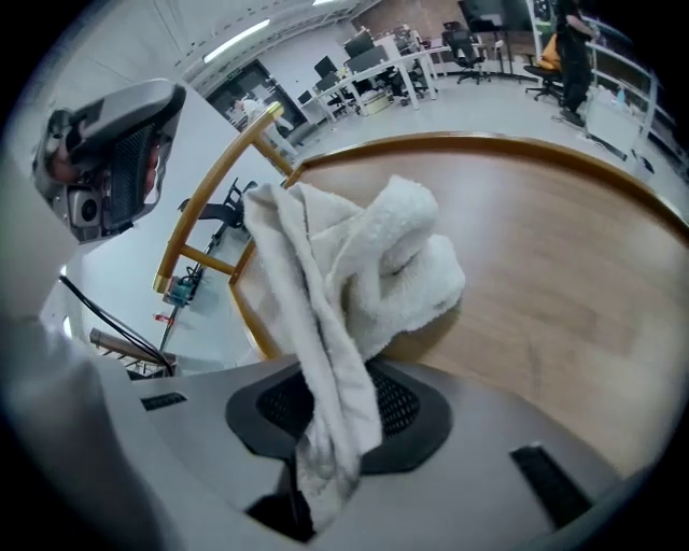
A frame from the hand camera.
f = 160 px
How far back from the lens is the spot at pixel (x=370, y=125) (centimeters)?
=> 190.2 cm
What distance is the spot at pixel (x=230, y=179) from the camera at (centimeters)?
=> 181.8 cm
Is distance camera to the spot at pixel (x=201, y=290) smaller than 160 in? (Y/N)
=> Y
